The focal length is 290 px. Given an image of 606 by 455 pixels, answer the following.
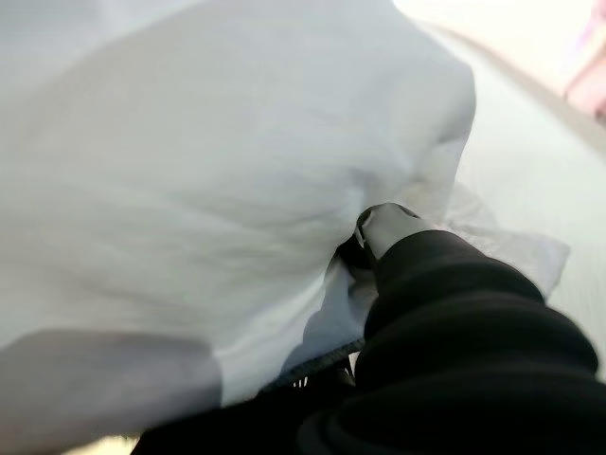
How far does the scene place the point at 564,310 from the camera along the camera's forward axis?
257 millimetres

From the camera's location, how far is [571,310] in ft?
0.84

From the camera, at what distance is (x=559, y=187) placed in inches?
10.63

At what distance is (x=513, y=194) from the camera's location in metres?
0.26

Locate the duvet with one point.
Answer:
[189, 189]

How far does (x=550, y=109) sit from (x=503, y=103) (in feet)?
0.20

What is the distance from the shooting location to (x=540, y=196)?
0.26 meters

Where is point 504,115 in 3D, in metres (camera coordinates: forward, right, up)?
(0.245, 0.173, 0.094)

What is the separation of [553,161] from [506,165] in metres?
0.06

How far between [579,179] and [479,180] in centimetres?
11.5

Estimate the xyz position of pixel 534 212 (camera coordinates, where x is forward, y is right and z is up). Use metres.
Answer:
(0.261, 0.211, 0.014)

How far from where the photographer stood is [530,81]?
0.28m

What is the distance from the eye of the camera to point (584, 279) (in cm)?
26.1

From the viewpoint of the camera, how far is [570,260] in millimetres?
261
